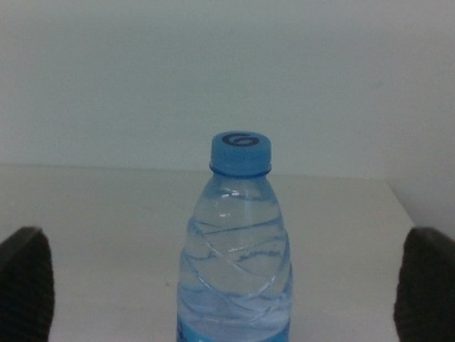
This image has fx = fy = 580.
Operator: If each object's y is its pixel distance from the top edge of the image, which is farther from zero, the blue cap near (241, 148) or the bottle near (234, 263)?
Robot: the bottle
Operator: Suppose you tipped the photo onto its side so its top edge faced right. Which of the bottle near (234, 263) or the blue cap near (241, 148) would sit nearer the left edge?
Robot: the bottle
